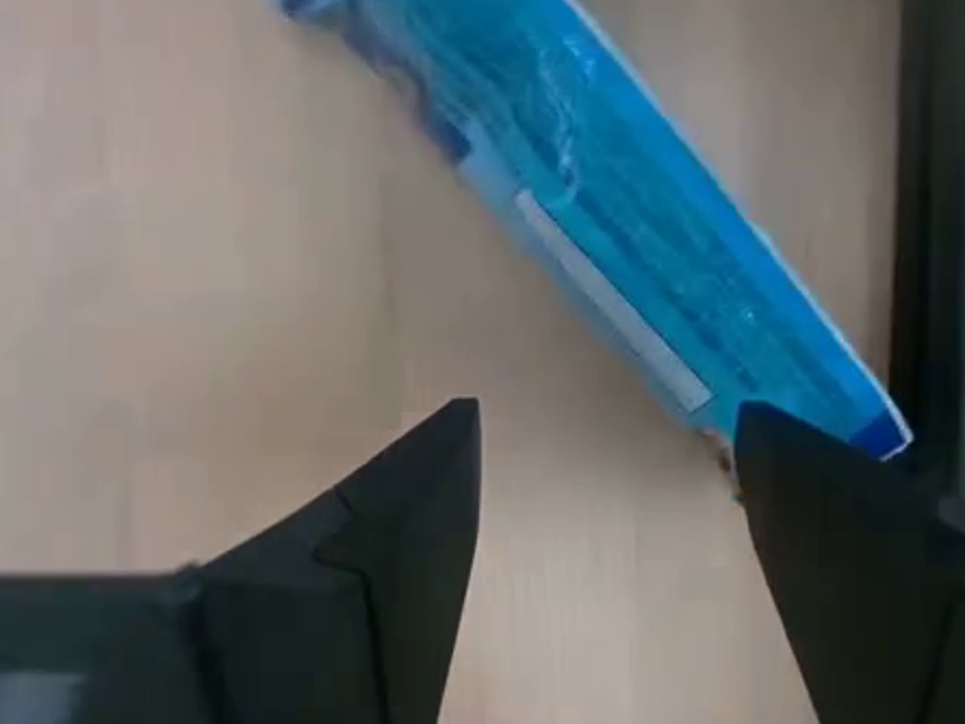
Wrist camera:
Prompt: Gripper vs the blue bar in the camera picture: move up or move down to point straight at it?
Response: The gripper should go up.

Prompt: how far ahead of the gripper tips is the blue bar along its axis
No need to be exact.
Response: 11 mm ahead.

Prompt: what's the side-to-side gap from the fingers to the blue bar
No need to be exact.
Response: 4 mm left.

